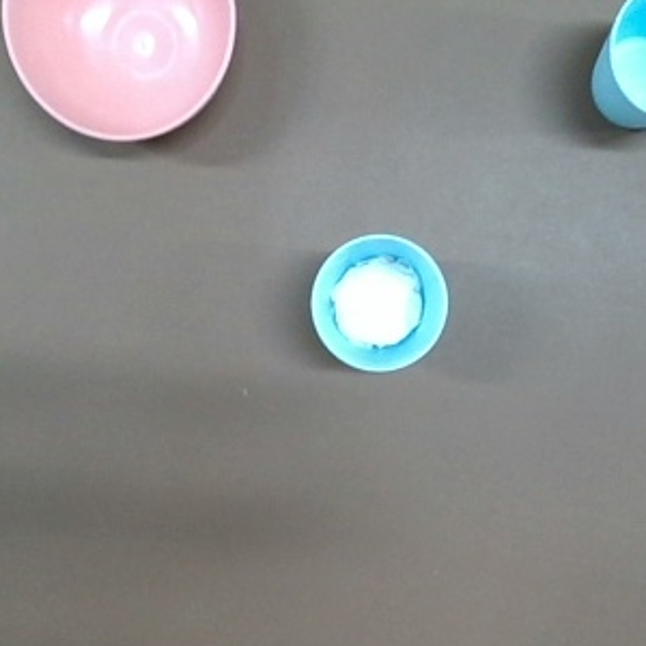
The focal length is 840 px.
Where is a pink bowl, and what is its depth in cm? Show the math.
Pixel: (121, 13)
Edge pixels: (3, 26), (235, 26)
Apparent size = 235 - 3 = 232 px
Actual size ≈ 13.2 cm
Depth = focal length × actual size / apparent size = 840 × 13.2 / 232 = 47.8 cm
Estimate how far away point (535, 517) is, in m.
0.569
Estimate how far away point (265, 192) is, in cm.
53.8
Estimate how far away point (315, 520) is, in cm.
57.4
